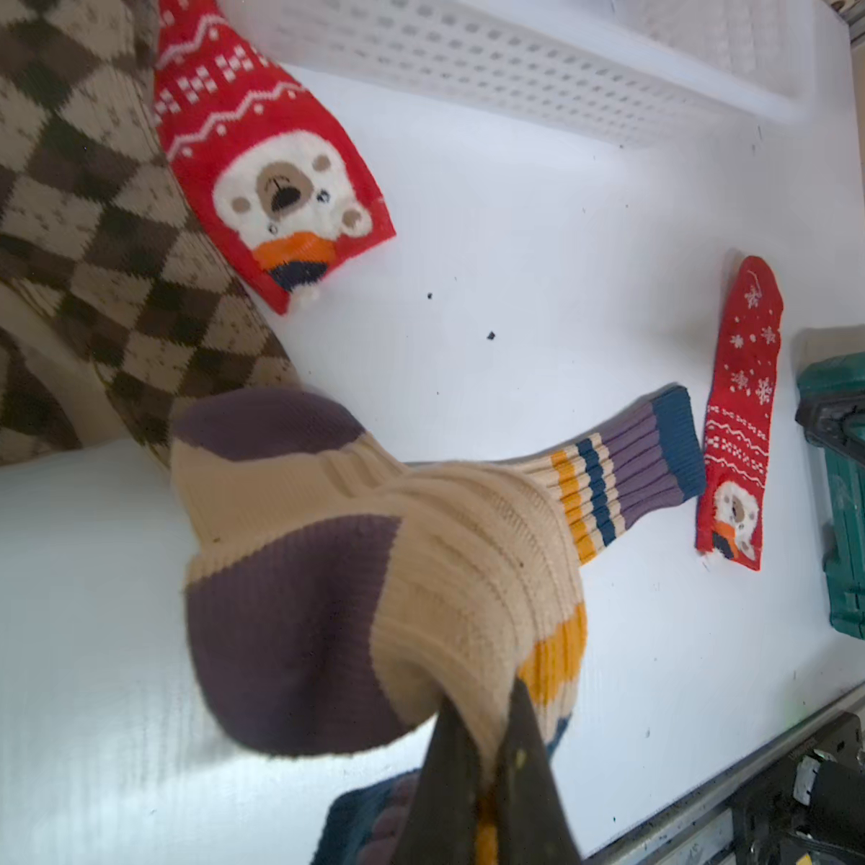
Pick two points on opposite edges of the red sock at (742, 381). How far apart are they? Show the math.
Actual size ≈ 23.2 cm
Edges: (726, 556), (754, 257)
Size in the image = √((754 − 726)² + (556 − 257)²) = 300 px
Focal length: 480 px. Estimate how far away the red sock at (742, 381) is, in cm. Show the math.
Distance = focal length × actual size ÷ size in the image = 480 × 23.2 ÷ 300 = 37.1 cm
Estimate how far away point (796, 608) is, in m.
0.428
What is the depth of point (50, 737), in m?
0.170
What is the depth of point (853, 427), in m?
0.255
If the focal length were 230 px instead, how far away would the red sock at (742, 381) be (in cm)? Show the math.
Distance = focal length × actual size ÷ size in the image = 230 × 23.2 ÷ 300 = 17.8 cm
